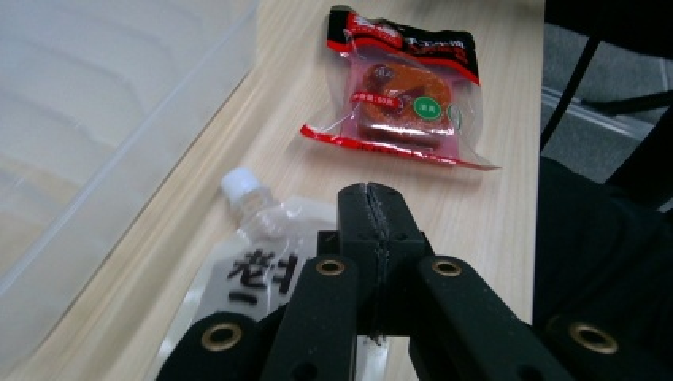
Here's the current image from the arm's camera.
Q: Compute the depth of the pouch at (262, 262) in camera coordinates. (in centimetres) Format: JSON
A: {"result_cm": 15.1}
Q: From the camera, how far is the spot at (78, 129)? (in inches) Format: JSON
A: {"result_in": 7.5}
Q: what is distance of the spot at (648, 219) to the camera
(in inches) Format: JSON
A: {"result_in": 11.6}
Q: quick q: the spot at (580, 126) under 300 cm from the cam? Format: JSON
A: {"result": true}
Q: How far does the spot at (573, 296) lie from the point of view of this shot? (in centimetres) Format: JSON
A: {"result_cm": 26.4}
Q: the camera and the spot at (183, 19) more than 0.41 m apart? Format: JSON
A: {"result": false}
